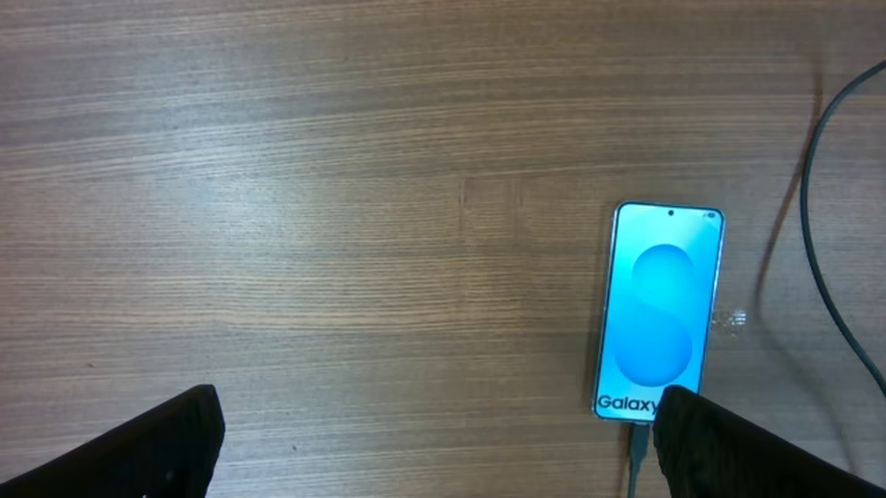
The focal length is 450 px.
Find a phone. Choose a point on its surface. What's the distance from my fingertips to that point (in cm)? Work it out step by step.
Where the fingertips would meet: pixel (439, 409), depth: about 9.5 cm
Phone: pixel (666, 249), depth: about 28.7 cm
Forward = object depth - fingertip depth = 28.7 - 9.5 = 19.2 cm
Right of the fingertips: about 14.4 cm
Down from the fingertips: about -3.4 cm
Distance = sqrt(forward^2 + right^2 + down^2) = sqrt(19.2^2 + 14.4^2 + (-3.4)^2) = 24.2 cm
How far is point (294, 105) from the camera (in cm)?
28.5
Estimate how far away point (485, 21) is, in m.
0.281
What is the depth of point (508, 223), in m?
0.293
